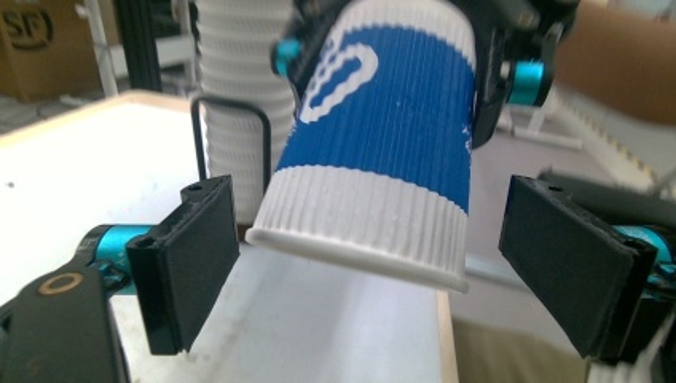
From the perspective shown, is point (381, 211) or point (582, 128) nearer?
point (381, 211)

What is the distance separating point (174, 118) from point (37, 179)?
8.52 inches

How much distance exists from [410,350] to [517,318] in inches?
41.06

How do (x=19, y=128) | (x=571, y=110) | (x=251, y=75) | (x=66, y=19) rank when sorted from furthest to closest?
1. (x=571, y=110)
2. (x=66, y=19)
3. (x=19, y=128)
4. (x=251, y=75)

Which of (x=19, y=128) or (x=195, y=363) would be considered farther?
(x=19, y=128)

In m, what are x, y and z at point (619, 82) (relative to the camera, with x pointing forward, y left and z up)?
(0.283, -0.232, 0.090)

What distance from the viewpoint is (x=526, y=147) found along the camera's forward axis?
251.6cm

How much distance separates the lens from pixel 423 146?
0.10m

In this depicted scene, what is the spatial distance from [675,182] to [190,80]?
125.38 inches

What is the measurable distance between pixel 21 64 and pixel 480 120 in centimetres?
269.9

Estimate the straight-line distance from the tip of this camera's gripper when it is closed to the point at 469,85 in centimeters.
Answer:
5.5

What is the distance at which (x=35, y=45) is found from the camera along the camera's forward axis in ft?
6.49

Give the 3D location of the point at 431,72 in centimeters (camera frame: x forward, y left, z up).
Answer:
(10.9, -2.9, 3.7)

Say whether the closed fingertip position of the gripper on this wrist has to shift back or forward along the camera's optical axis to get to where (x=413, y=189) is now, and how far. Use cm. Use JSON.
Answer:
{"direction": "back", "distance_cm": 1.9}

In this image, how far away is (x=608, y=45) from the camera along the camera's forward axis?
0.27 meters

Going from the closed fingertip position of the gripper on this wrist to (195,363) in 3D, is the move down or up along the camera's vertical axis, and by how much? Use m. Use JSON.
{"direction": "down", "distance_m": 0.102}

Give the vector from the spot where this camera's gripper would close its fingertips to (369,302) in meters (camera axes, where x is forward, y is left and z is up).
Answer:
(0.165, -0.015, -0.082)

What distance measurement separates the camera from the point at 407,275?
0.09 m

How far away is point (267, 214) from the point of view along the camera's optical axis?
97 millimetres

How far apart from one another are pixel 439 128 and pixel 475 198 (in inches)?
70.64

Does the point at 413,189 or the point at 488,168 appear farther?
the point at 488,168

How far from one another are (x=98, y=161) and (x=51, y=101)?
7.555ft

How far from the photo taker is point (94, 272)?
6.4 centimetres

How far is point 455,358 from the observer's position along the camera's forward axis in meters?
0.24

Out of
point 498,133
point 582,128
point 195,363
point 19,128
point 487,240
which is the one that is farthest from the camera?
point 582,128

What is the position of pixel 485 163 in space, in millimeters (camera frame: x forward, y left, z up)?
(2164, -922, 173)

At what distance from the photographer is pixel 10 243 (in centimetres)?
28.4
